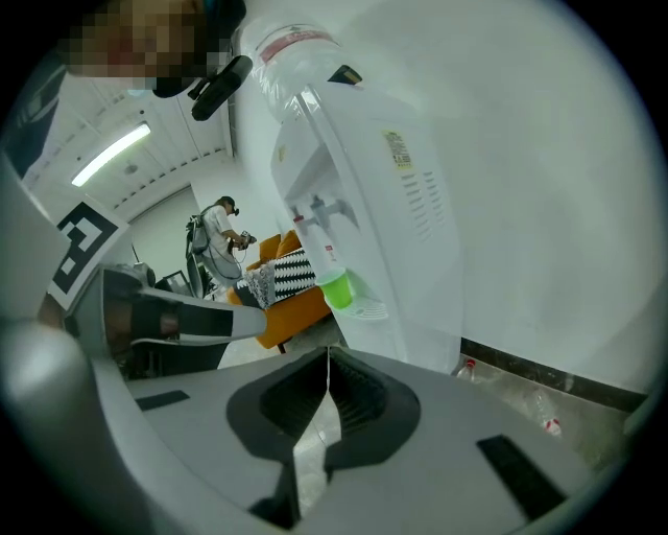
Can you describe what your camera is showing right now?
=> I'm looking past my gripper at a white water dispenser against a plain wall, with a large clear jug on top and a cup by its taps. Behind it, a person wearing a backpack stands near a couch with a patterned throw. There are also plastic bottles on the floor to the right.
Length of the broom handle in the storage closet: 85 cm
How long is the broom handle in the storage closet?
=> The broom handle in the storage closet is 85 cm long.
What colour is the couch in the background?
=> Orange
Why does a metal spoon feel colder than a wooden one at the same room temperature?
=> Metal conducts heat away from your hand much faster than wood does.
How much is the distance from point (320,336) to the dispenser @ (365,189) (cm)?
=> Around 96.9 centimetres.
